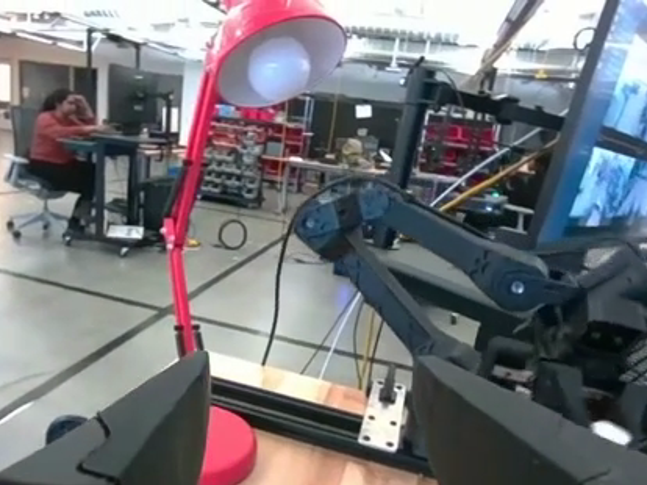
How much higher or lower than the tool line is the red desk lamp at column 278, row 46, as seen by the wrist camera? 10.1 cm up
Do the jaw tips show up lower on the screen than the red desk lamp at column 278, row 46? yes
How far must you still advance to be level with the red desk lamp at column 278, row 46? 38.2 cm
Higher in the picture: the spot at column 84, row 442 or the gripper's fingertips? the gripper's fingertips
